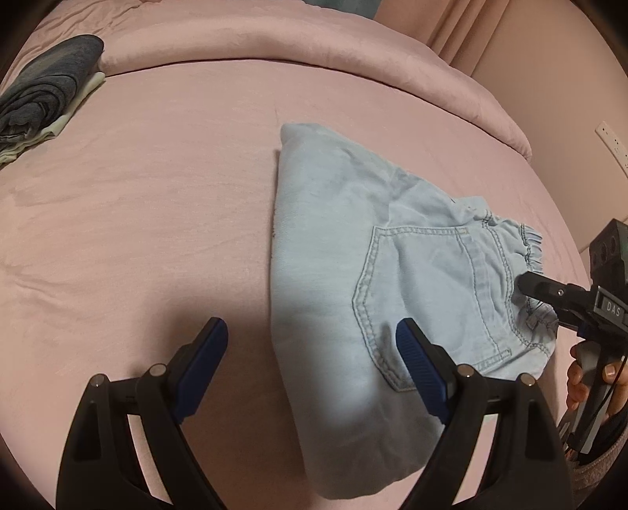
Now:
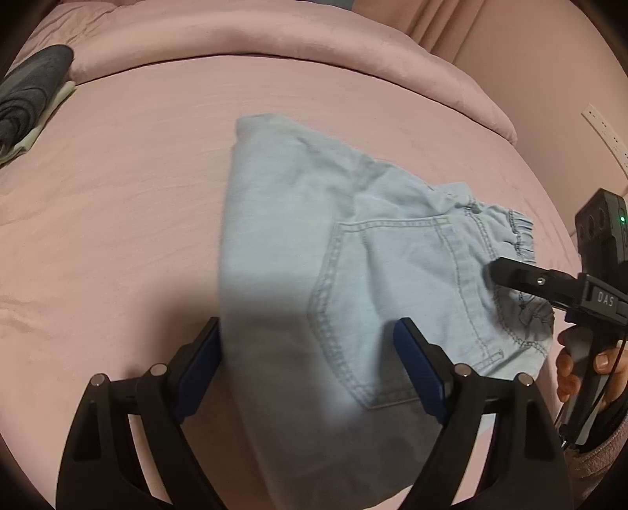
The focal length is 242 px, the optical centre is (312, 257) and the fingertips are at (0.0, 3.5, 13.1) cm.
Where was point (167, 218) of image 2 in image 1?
[213, 212]
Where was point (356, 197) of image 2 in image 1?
[390, 206]
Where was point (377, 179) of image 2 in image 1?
[408, 190]
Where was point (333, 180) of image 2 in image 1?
[372, 189]
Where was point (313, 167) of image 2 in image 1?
[356, 176]
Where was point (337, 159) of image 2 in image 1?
[376, 171]
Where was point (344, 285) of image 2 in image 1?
[380, 281]
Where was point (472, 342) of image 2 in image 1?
[485, 339]
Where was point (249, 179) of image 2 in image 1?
[301, 182]
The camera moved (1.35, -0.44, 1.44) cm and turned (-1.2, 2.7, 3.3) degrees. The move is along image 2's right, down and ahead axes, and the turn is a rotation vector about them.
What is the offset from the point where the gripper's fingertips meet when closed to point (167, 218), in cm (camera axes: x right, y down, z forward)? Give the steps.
Same point in image 1: (213, 212)
Lens distortion: too large to triangulate
Depth by eye ~ 11.2 cm
Right of the camera ~ -7.8 cm
Down from the camera ~ -2.1 cm
Offset = (right, down, depth) - fingertips = (-7.8, -2.1, 11.2) - (0.0, 3.5, 13.1) = (-7.8, -5.6, -1.9) cm
Between the fingers? no
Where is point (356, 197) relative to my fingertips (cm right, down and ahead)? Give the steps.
Same point in image 1: (390, 206)
Lens distortion: too large to triangulate
Depth by eye ~ 13.4 cm
Right of the camera = (x - centre x) * depth / focal length = (356 - 312) * 13.4 / 242 = 2.4 cm
Down from the camera = (y - centre y) * depth / focal length = (197 - 257) * 13.4 / 242 = -3.3 cm
Offset = (right, down, depth) - fingertips = (2.4, -3.3, 13.4) - (0.0, 3.5, 13.1) = (2.4, -6.8, 0.3) cm
Between the fingers? no
